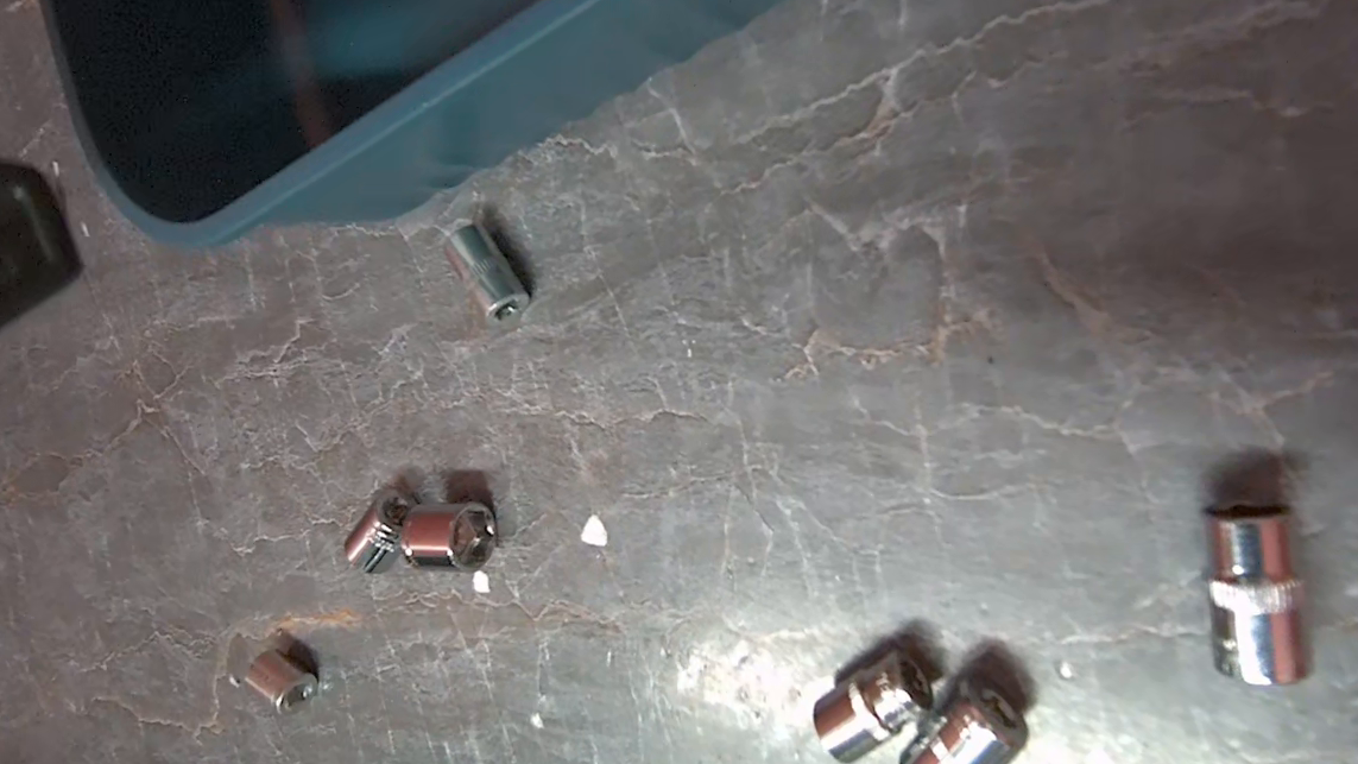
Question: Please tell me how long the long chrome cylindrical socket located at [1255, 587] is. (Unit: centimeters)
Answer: Roughly 3.1 cm.

